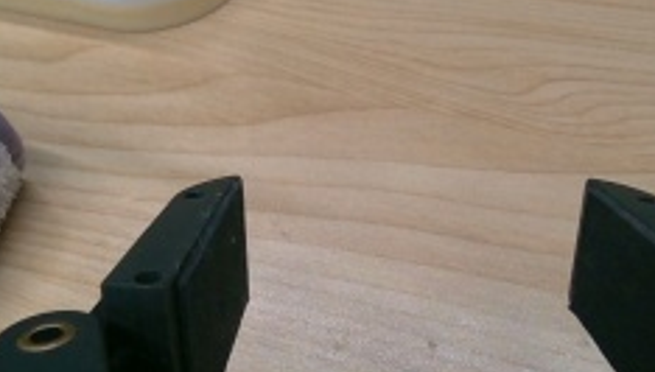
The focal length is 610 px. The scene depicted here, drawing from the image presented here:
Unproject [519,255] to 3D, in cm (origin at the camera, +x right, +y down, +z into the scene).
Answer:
(4.6, 1.7, 14.4)

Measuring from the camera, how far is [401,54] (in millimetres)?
198

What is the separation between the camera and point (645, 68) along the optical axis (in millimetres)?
184

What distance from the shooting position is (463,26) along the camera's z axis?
0.673ft

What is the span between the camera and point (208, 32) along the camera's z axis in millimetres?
215

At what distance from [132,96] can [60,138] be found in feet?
0.08

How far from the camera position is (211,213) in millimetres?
86

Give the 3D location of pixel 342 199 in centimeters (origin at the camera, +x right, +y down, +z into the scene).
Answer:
(0.4, 0.4, 16.0)

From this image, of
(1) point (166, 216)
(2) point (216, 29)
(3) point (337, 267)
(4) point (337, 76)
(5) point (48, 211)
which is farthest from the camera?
(2) point (216, 29)

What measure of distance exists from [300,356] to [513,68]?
0.11 meters

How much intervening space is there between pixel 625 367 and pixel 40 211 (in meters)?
0.15

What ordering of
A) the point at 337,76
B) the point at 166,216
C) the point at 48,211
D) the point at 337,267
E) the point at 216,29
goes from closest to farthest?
the point at 166,216 → the point at 337,267 → the point at 48,211 → the point at 337,76 → the point at 216,29

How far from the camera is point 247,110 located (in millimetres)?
186

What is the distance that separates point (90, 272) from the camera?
0.15 meters

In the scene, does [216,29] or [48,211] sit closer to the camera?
[48,211]

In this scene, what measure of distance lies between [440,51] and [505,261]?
0.270ft

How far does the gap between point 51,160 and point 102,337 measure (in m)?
0.13

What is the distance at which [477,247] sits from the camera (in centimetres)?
14.6

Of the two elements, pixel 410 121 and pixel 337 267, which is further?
pixel 410 121

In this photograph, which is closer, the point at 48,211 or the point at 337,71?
the point at 48,211

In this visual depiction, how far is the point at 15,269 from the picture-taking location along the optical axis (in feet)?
0.51

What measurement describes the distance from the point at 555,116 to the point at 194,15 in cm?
12.8

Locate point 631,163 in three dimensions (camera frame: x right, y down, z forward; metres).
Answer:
(0.082, -0.006, 0.160)
